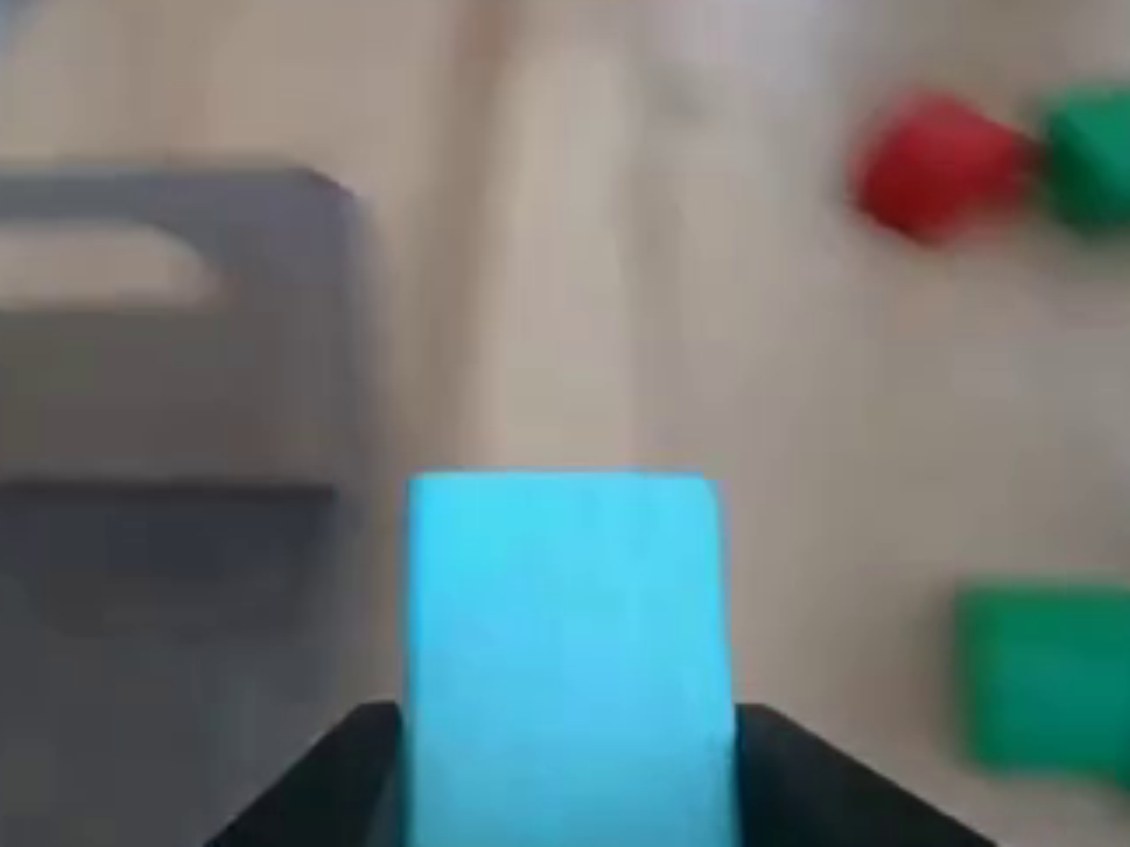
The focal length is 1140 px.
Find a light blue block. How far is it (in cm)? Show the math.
Pixel: (571, 775)
Edge pixels: (411, 672), (729, 672)
Span in pixels = 729 - 411 = 318 px
True span ≈ 2.8 cm
Depth = focal length × true span / span in pixels = 1140 × 2.8 / 318 = 10.0 cm
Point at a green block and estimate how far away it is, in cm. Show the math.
Pixel: (1061, 642)
Edge pixels: (1063, 586), (1063, 771)
Span in pixels = 771 - 586 = 185 px
True span ≈ 3.3 cm
Depth = focal length × true span / span in pixels = 1140 × 3.3 / 185 = 20.3 cm
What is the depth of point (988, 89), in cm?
31.8
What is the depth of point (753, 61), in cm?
33.6
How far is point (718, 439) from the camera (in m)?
0.26
